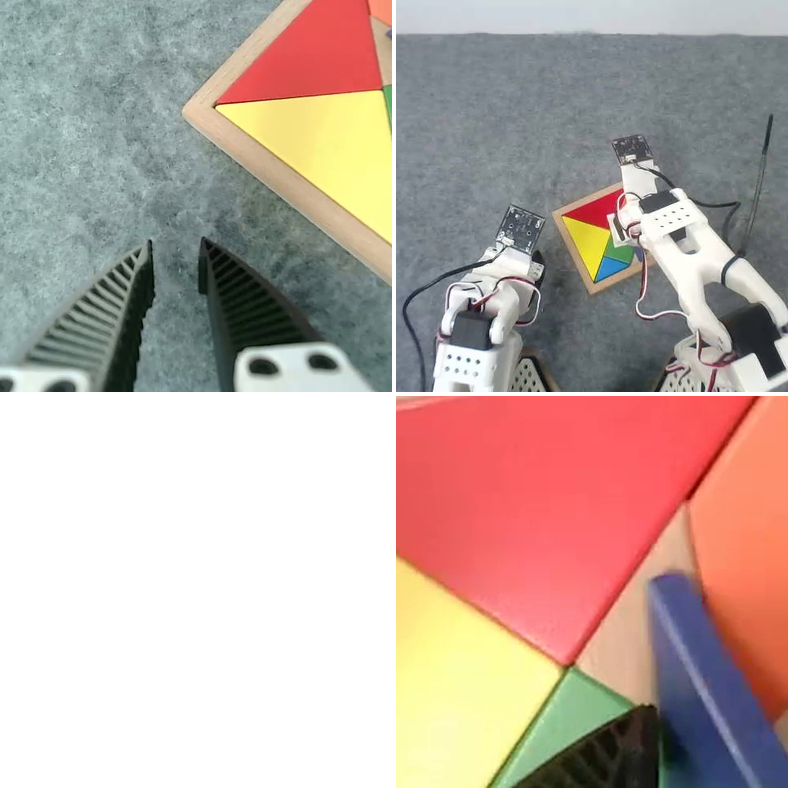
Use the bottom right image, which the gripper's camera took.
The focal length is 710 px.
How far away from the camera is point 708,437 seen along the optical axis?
0.383 ft

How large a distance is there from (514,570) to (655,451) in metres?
0.032

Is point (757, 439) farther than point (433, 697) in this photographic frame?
No

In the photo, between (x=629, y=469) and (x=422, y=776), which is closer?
(x=629, y=469)

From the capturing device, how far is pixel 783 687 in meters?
0.122

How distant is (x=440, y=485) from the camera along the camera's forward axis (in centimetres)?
12.9

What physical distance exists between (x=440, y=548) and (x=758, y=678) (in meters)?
0.061

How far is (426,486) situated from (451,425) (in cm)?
1.2

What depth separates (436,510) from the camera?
5.12 inches

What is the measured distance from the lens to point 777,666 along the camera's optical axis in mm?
122

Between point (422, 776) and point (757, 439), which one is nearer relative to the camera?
point (757, 439)

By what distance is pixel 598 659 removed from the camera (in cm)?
12.9

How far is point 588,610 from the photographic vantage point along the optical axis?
0.127 meters

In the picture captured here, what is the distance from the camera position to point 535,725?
13.5cm

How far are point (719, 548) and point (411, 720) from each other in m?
0.066

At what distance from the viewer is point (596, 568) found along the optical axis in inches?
4.94

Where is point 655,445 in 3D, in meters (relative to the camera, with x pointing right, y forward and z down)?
(0.010, 0.119, -0.024)

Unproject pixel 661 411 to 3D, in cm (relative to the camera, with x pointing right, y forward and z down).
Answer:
(1.1, 11.8, -3.0)

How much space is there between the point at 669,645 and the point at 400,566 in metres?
0.051

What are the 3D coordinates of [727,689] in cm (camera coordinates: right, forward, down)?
(2.1, 10.8, 1.5)
